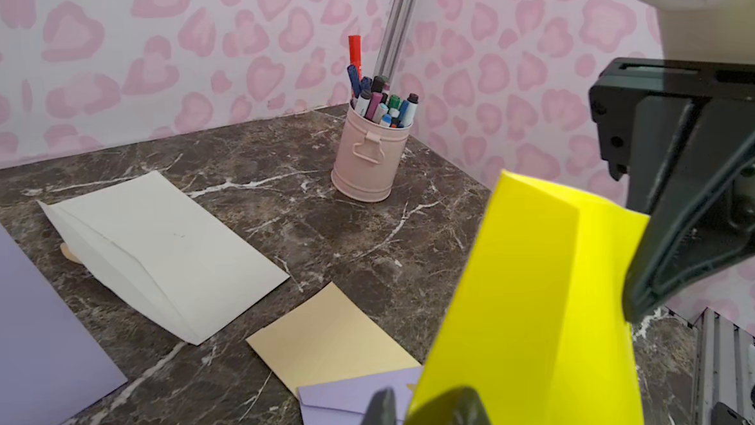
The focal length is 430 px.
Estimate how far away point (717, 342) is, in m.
0.636
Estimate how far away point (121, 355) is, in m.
0.342
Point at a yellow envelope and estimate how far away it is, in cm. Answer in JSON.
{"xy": [323, 343], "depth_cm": 41.1}
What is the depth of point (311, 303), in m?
0.445
